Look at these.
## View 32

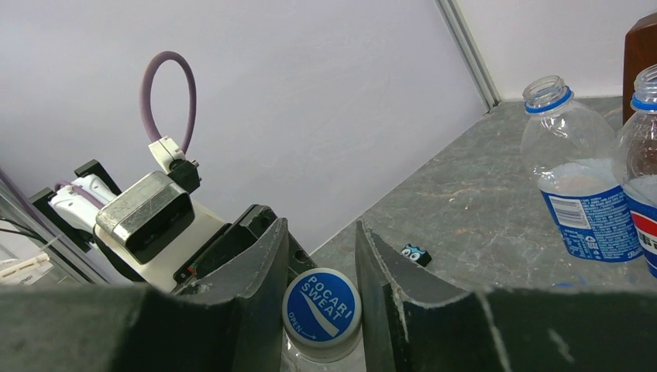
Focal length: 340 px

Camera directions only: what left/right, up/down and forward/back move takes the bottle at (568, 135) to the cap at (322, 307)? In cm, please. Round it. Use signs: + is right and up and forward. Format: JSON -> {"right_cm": -18, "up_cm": -8, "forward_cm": -13}
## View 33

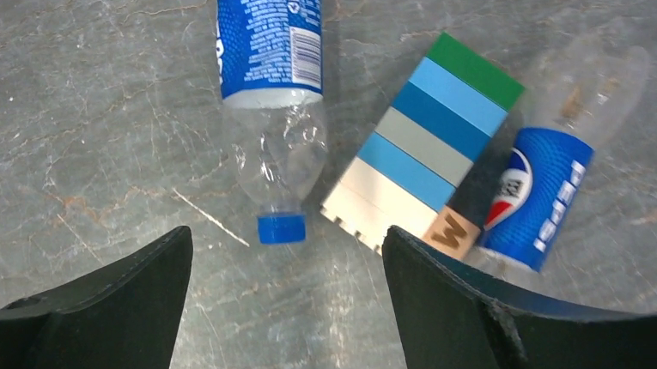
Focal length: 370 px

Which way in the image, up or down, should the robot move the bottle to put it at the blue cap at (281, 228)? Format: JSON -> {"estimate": "down"}
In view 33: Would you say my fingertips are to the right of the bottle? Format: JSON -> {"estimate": true}
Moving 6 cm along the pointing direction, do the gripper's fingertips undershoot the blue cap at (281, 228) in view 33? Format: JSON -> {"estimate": false}
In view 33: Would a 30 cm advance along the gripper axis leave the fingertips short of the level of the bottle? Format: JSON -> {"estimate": false}
